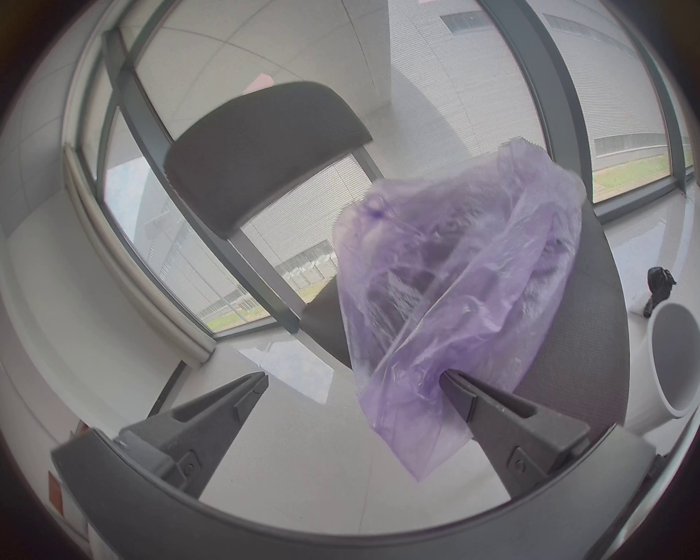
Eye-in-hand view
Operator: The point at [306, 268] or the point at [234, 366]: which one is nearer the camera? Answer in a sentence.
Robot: The point at [306, 268] is closer to the camera.
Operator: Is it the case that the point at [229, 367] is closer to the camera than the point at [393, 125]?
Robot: No.
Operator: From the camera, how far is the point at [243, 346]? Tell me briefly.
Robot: Roughly 127.7 cm.
